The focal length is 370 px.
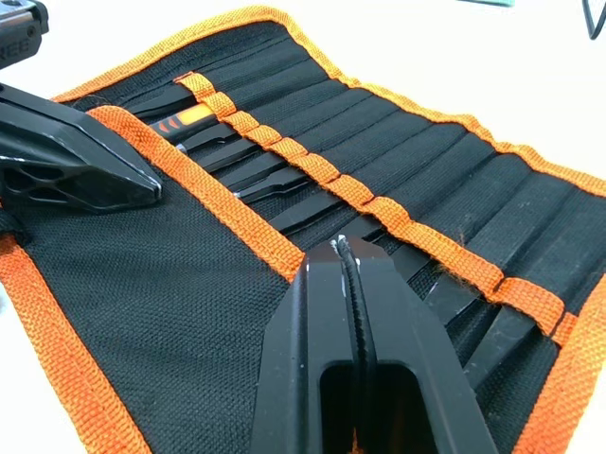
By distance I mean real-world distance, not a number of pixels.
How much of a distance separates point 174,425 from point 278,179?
87mm

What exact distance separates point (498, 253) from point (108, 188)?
12.6cm

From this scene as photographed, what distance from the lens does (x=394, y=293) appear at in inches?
2.73

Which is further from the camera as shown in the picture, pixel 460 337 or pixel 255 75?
pixel 255 75

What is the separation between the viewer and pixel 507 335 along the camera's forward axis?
9.7 cm

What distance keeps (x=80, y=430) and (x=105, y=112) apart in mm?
122

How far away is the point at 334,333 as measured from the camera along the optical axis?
0.201 ft

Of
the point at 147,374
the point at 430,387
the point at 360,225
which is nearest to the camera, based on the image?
the point at 430,387

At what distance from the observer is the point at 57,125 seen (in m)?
0.122

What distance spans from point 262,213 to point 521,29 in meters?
0.273

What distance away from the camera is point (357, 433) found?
2.46 inches

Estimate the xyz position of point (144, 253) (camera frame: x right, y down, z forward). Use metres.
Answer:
(-0.050, 0.010, 0.117)

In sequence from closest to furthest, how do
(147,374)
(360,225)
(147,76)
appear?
(147,374), (360,225), (147,76)

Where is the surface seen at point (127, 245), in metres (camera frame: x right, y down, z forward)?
(-0.056, 0.007, 0.119)

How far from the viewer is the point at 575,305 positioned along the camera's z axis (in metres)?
0.104

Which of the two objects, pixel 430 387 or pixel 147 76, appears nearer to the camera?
pixel 430 387

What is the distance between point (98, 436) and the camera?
0.085 metres

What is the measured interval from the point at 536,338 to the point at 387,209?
2.27 inches

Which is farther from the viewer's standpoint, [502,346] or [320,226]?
[320,226]

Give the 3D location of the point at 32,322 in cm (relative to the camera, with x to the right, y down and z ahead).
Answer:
(-7.7, 2.8, 10.5)

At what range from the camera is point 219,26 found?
19.4 cm

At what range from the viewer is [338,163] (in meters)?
0.148

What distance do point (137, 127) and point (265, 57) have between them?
0.278 ft
